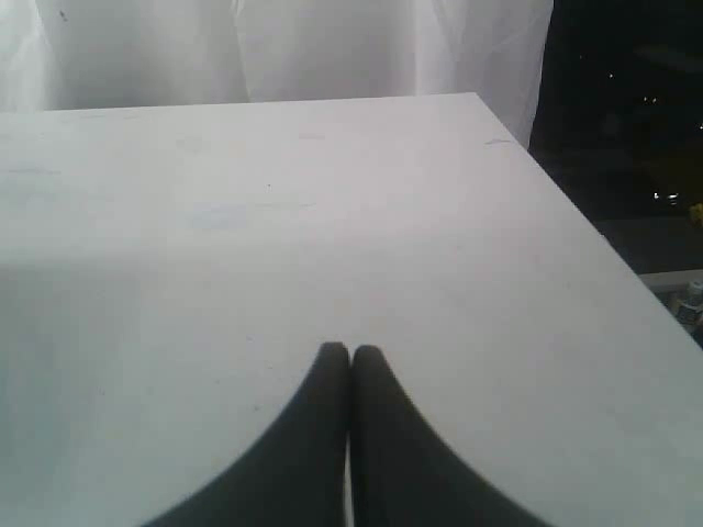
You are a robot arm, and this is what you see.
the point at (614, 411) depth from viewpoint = 295 mm
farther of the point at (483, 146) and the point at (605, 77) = the point at (605, 77)
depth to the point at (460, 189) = 508 mm
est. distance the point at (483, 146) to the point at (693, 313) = 506 mm
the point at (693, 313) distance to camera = 841 mm
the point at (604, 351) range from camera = 331 mm
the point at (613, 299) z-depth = 372 mm
